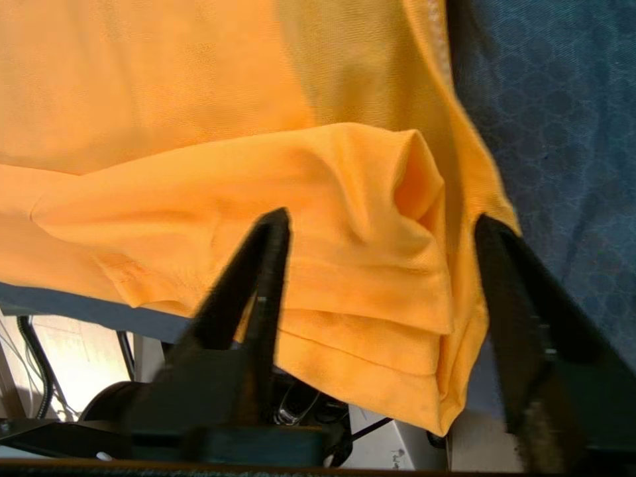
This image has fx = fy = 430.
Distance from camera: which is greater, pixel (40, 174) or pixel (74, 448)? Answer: Pixel (74, 448).
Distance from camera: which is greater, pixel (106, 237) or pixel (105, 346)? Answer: Pixel (105, 346).
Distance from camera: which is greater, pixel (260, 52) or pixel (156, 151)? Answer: Pixel (156, 151).
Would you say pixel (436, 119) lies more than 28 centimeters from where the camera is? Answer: No.
